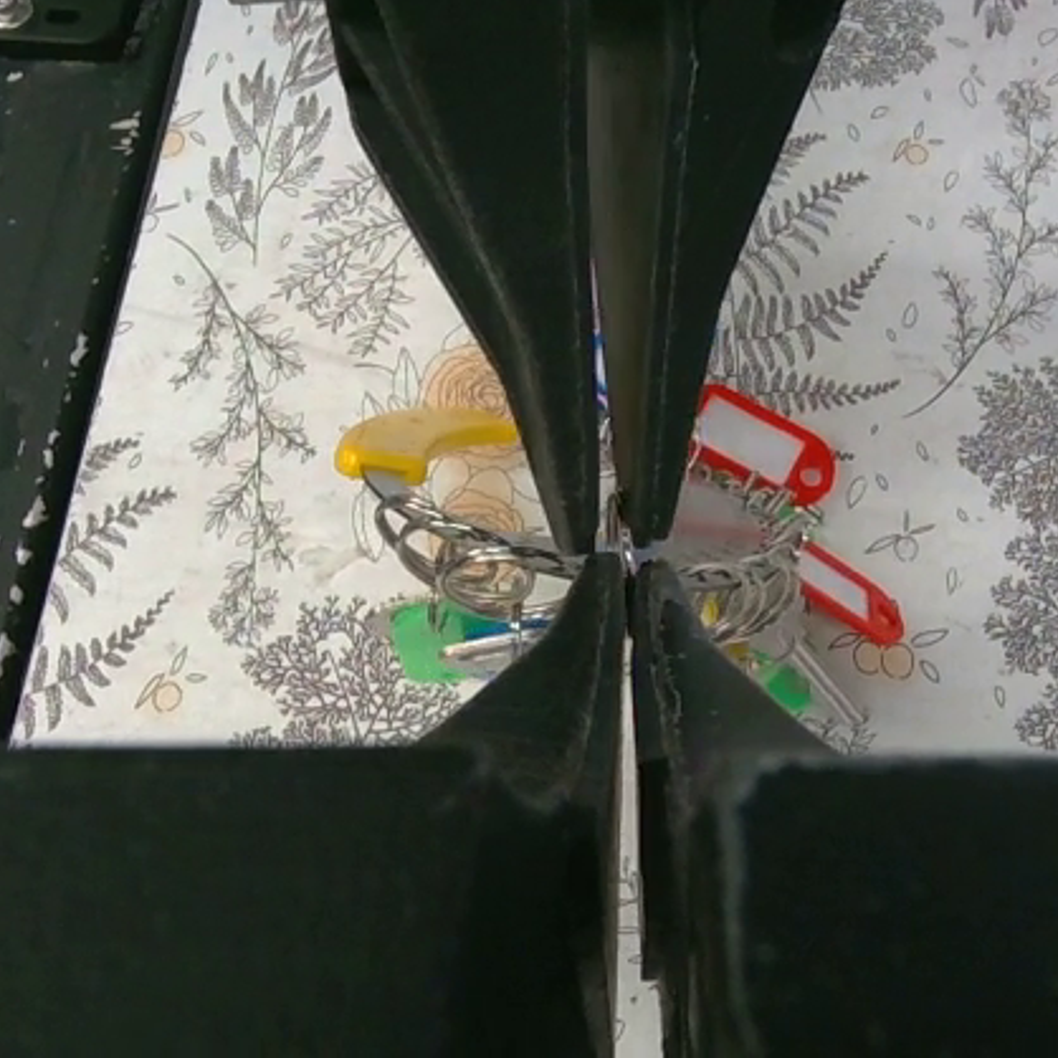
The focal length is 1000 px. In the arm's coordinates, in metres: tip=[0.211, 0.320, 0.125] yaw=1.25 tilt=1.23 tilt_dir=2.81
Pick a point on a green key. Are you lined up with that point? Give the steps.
Green key: pixel (426, 644)
Where the gripper would land if it went straight down: (624, 691)
Offset right in the picture ≈ -0.052 m
Offset up in the picture ≈ 0.011 m
Picture right, in the arm's axes = (cos(yaw), sin(yaw)) = (cos(1.25), sin(1.25)) = (0.315, 0.949)
Picture up, in the arm's axes = (-sin(yaw), cos(yaw)) = (-0.949, 0.315)
Move = offset right × picture right + offset up × picture up = -0.052 × (0.315, 0.949) + 0.011 × (-0.949, 0.315) = (-0.027, -0.046) m
Target = tip + move = (0.211, 0.320) + (-0.027, -0.046) = (0.184, 0.274) m
Distance to move = √((-0.027)² + (-0.046)²) = 0.053 m
Lined up (within 0.02 m)? 0.053 ≥ 0.02, so no
